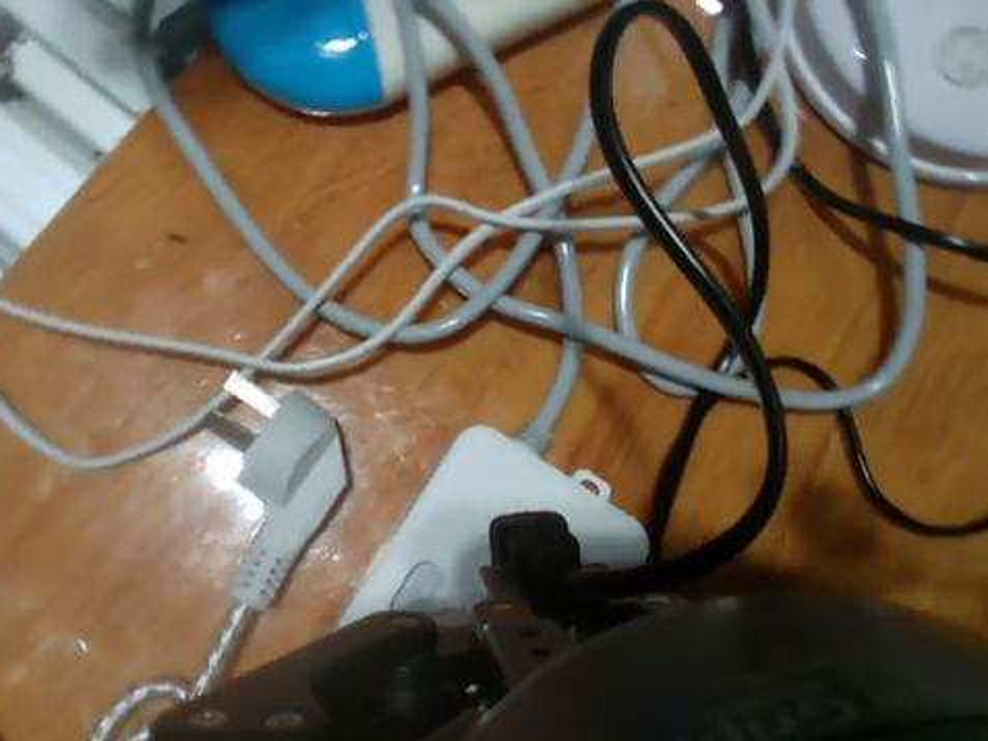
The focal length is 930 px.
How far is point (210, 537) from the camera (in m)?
0.320
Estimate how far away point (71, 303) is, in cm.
33.1
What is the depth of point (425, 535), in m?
0.293
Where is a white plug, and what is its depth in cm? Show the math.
Pixel: (297, 477)
Endpoints: (251, 491), (344, 489)
Size in the image = √((344 − 251)² + (491 − 489)²) = 93 px
Real size ≈ 3.0 cm
Distance from the camera = focal length × real size ÷ size in the image = 930 × 3.0 ÷ 93 = 30.0 cm
